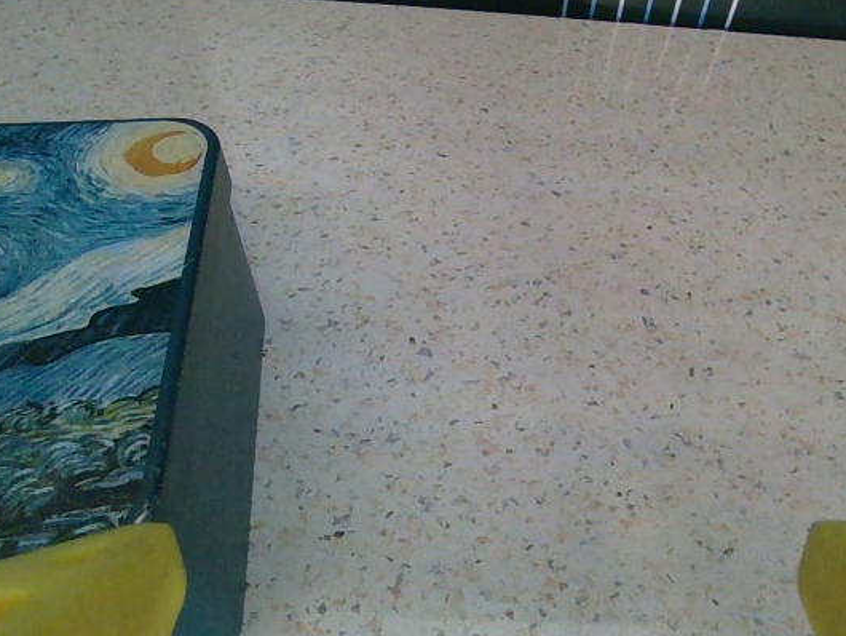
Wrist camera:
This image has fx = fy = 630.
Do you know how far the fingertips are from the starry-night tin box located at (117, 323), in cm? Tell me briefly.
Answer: Roughly 8.9 cm.
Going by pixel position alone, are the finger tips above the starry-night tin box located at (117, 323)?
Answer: No.
